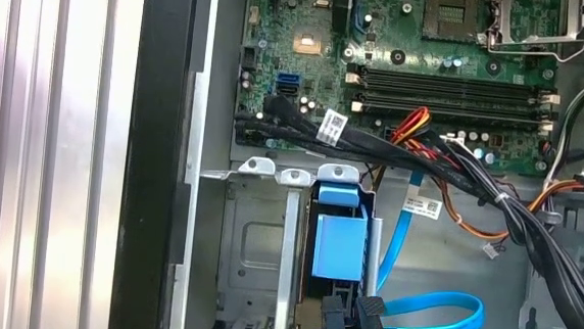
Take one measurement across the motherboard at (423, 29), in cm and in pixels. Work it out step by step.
True size ~ 23.9 cm
Edge pixels: (247, 9), (558, 45)
Size in pixels = sqrt((558 - 247)**2 + (45 - 9)**2) = 313 px
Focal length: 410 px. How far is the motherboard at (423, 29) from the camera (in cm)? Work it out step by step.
Depth = focal length * true size / size in pixels = 410 * 23.9 / 313 = 31.3 cm
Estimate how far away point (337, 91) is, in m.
0.31
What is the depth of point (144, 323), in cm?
15.2
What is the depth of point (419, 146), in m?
0.27
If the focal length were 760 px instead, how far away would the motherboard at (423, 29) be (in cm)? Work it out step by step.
Depth = focal length * true size / size in pixels = 760 * 23.9 / 313 = 58.0 cm
